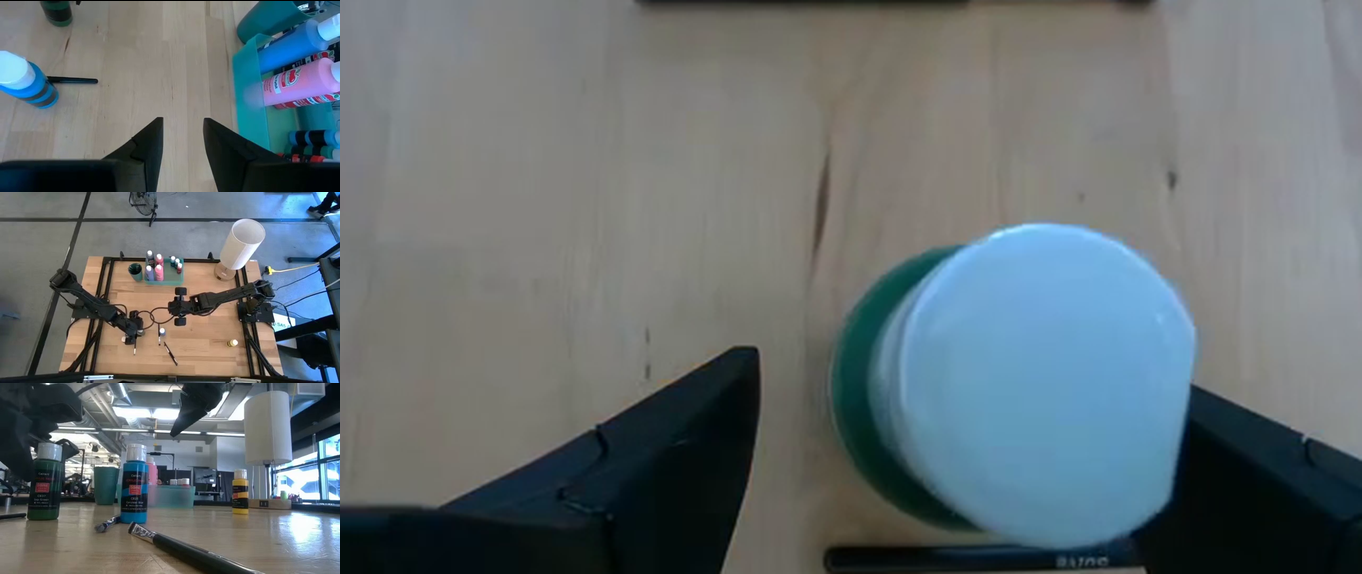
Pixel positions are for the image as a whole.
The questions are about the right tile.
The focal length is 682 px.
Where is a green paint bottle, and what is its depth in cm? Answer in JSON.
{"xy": [1025, 390], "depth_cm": 5.6}
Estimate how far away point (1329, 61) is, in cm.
18.2
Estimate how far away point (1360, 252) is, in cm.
17.2
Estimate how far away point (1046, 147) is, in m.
0.17
